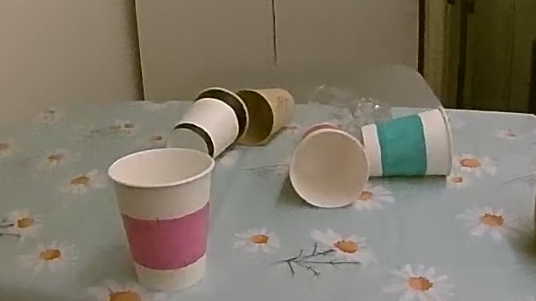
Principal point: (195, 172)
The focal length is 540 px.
How is the pink cup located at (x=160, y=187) positioned relative to the camera? Give its x, y, z in inches, where the axes are x forward, y left, z up. (14.0, 0.8, -0.6)
